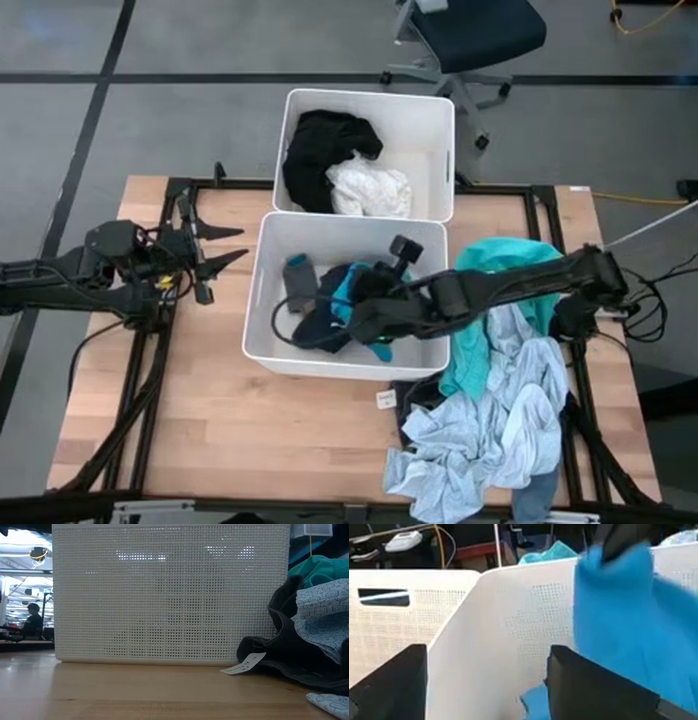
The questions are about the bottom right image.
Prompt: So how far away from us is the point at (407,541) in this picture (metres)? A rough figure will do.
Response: 2.14

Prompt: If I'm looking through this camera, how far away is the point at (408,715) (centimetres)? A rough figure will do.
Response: 8

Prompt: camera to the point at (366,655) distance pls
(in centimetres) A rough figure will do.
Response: 60

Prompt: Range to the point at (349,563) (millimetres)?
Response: 2129

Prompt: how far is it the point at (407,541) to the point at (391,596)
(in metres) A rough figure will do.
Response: 1.68

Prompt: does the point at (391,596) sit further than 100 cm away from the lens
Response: No

